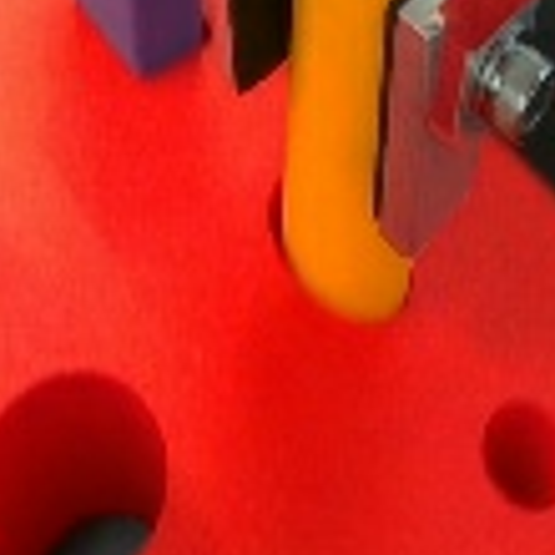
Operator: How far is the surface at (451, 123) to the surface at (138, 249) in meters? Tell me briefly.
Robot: roughly 0.081 m
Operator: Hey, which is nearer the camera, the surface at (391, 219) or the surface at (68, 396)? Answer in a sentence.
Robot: The closer one is the surface at (391, 219).
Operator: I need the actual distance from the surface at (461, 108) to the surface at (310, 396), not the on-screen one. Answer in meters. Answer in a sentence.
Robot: The distance is about 0.060 m.
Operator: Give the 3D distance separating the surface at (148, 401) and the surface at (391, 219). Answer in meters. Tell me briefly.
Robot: Around 0.055 m, point to point.
